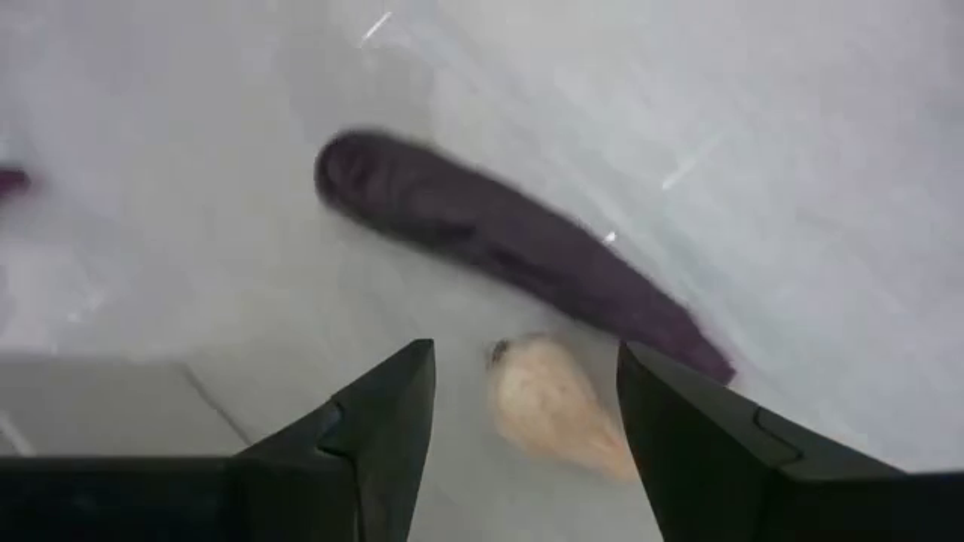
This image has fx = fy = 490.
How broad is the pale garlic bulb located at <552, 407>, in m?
Roughly 0.03 m
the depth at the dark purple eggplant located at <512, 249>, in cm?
Roughly 16 cm
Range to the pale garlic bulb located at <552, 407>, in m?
Roughly 0.15 m
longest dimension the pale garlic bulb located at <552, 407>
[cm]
Roughly 6 cm
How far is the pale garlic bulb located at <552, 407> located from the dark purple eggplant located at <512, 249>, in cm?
Roughly 5 cm
